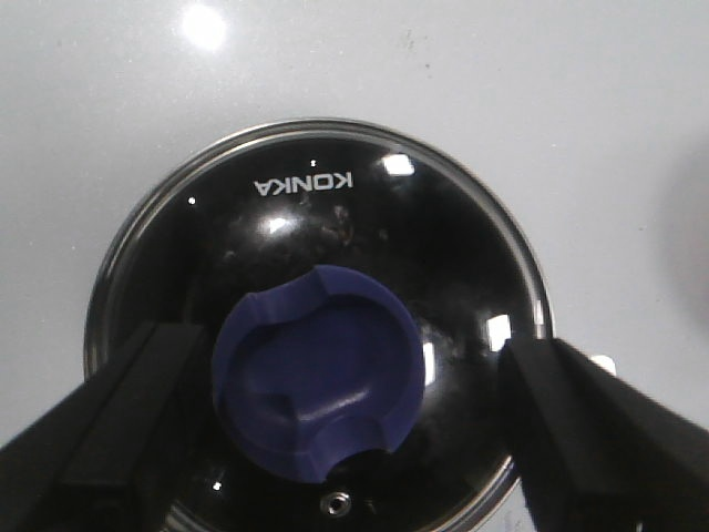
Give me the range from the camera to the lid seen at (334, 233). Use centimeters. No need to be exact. ~20 centimeters.
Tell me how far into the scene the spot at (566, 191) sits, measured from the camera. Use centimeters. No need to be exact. ~30 centimeters.
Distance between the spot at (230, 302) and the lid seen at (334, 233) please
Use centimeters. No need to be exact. ~4 centimeters.
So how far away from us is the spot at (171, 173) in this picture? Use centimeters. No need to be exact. ~21 centimeters.
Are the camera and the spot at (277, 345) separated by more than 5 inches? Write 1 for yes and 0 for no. 1
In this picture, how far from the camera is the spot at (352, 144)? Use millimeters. ~204 millimeters.
